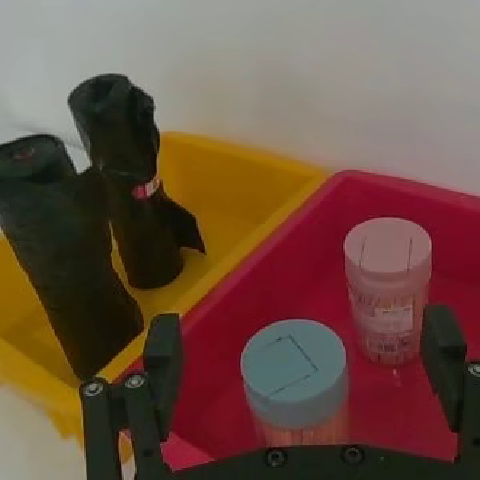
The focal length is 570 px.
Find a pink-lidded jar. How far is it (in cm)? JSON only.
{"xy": [389, 280], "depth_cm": 31.1}
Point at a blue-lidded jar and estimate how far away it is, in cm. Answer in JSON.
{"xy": [294, 383], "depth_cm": 25.2}
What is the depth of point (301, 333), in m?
0.276
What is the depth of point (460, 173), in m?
0.383
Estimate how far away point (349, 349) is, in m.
0.366
